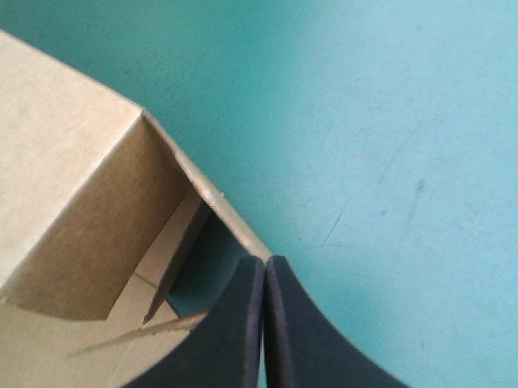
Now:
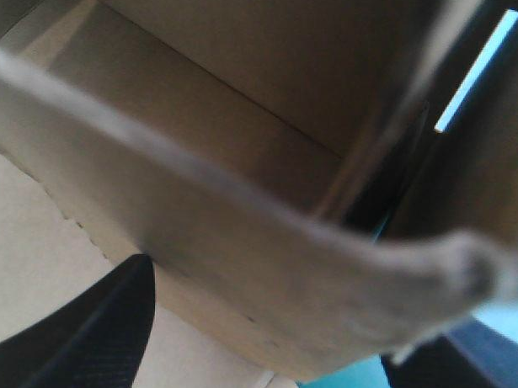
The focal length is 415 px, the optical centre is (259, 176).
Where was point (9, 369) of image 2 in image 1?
on the gripper
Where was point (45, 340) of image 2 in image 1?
on the gripper
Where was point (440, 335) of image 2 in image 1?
on the gripper
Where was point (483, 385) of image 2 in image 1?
on the gripper
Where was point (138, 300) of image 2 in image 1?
on the gripper
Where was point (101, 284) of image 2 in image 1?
on the gripper
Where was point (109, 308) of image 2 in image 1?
on the gripper
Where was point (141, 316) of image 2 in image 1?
on the gripper
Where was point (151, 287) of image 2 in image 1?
on the gripper
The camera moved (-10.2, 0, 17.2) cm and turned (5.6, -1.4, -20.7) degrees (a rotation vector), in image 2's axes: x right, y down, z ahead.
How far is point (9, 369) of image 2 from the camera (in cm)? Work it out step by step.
Match in image 1: it moves with the camera, so can't triangulate
Depth ≈ 6.5 cm
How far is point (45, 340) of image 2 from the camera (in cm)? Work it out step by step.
Match in image 1: it moves with the camera, so can't triangulate
Depth ≈ 7.5 cm
